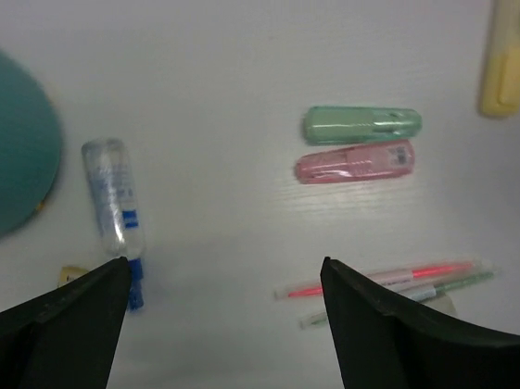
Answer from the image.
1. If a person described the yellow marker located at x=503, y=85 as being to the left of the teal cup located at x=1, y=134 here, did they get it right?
No
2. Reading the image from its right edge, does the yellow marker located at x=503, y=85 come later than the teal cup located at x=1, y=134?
No
